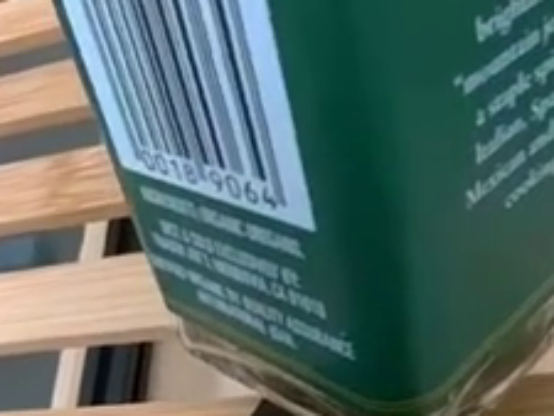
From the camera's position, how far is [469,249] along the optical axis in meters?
0.079

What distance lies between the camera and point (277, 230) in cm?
8.0

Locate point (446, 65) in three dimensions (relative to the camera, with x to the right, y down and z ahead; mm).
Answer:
(14, -12, 69)

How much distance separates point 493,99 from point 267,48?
21 mm

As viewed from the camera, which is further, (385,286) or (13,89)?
(13,89)

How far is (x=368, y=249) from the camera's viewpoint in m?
0.073

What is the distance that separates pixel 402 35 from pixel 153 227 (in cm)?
4.2

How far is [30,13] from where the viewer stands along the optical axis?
184 millimetres

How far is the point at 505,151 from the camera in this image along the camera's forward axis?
0.255ft

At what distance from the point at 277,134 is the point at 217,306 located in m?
0.029

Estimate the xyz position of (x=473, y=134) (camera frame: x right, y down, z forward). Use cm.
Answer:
(1.7, -0.6, 7.4)

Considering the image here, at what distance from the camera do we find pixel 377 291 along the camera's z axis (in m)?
0.075

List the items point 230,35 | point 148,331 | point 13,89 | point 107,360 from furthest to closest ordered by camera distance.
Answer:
point 107,360 → point 13,89 → point 148,331 → point 230,35

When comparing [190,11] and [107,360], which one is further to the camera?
[107,360]

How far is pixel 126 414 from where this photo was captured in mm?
114

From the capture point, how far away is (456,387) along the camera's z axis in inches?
3.34

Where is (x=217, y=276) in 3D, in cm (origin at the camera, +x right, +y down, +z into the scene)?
(-0.7, 0.8, 9.1)

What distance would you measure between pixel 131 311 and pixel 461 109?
0.221 ft

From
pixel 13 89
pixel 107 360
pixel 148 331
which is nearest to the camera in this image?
pixel 148 331

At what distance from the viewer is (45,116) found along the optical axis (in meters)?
0.160

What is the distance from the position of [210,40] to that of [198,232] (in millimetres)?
25
